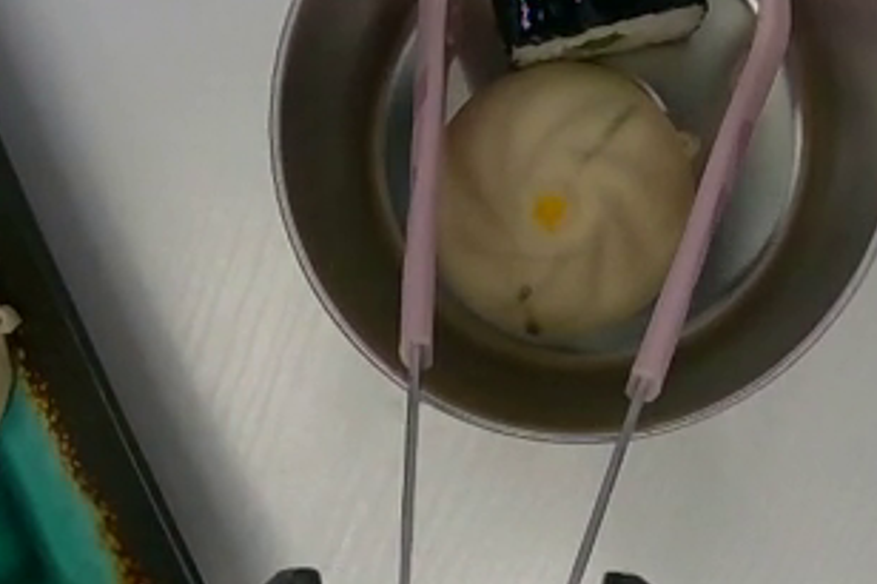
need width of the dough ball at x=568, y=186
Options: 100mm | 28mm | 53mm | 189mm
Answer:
53mm
